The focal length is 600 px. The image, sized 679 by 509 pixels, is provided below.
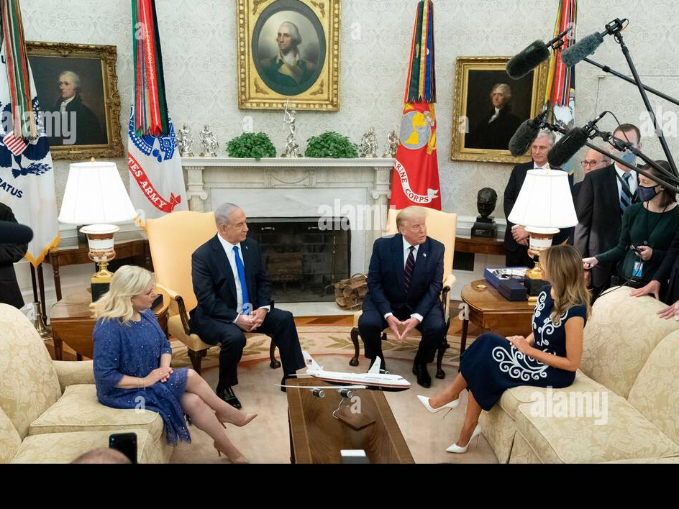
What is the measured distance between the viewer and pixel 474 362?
3636mm

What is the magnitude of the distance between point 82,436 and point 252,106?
4372mm

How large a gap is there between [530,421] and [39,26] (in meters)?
5.63

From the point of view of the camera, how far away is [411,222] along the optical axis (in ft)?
15.1

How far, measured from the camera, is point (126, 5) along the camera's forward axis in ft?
19.9

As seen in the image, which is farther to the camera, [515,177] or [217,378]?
[515,177]

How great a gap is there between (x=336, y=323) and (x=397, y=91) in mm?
2713

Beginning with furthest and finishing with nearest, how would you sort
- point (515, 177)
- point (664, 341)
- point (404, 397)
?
1. point (515, 177)
2. point (404, 397)
3. point (664, 341)

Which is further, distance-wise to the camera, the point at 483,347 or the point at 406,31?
the point at 406,31

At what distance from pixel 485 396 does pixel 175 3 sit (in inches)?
199

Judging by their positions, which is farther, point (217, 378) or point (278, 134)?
point (278, 134)

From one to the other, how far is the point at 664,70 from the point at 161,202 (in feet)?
17.3

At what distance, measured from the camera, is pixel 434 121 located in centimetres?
650

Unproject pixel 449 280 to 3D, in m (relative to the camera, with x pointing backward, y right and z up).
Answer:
(-5.19, 0.95, -0.22)

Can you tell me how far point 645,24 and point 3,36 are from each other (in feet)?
19.9

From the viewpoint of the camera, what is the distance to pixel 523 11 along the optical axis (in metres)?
6.47

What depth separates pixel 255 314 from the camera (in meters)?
4.50

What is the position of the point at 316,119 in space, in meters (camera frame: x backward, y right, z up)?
(-6.82, -0.26, 1.52)

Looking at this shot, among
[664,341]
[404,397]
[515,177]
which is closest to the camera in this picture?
[664,341]

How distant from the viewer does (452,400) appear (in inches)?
154

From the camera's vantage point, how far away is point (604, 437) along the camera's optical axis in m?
2.92

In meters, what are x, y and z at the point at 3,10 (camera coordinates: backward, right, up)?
(-5.17, -2.83, 2.06)

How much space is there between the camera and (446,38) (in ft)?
21.9
